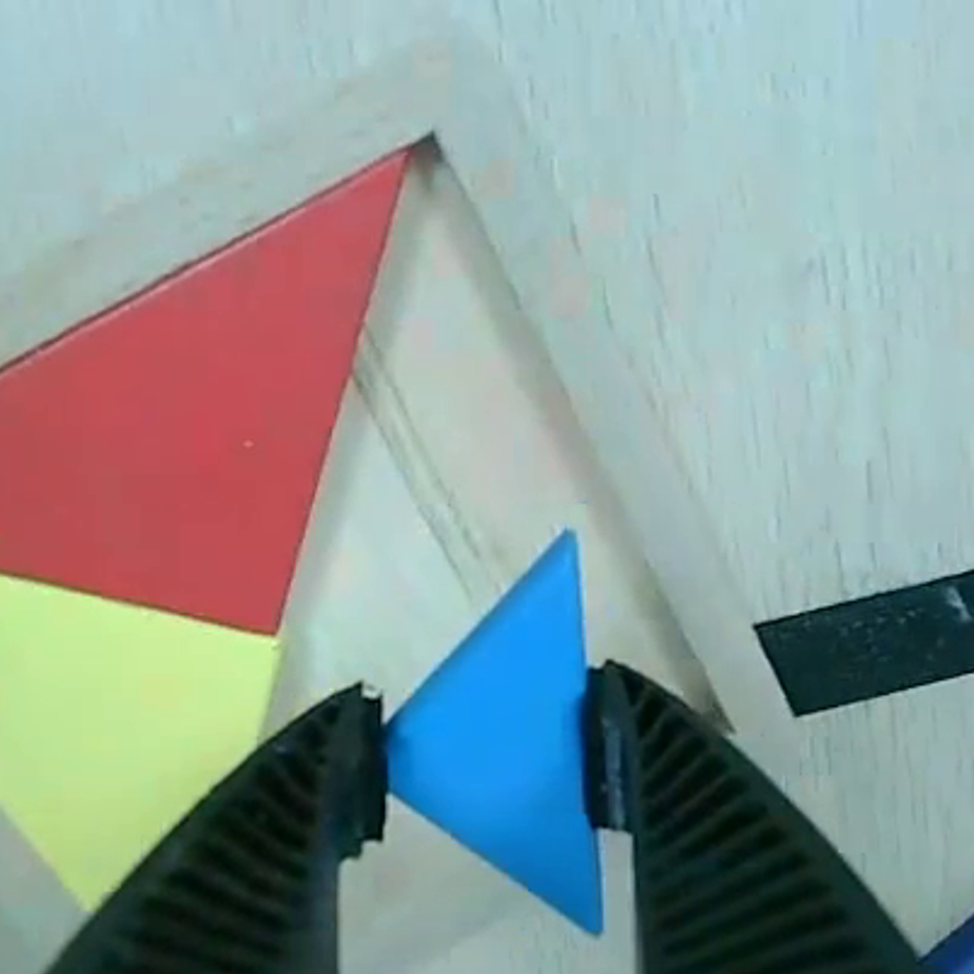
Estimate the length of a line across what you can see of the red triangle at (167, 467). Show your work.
Real size ≈ 5.0 cm
Opposite edges: (88, 320), (256, 631)
Size in the image = √((256 - 88)² + (631 - 320)²) = 353 px
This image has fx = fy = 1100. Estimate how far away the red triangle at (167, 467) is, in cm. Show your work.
Depth = focal length × real size / size in the image = 1100 × 5.0 / 353 = 15.6 cm
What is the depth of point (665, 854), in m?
0.100
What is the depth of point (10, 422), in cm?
15.3
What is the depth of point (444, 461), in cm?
16.7
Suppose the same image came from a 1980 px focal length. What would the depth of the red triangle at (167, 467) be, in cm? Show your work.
Depth = focal length × real size / size in the image = 1980 × 5.0 / 353 = 28.0 cm
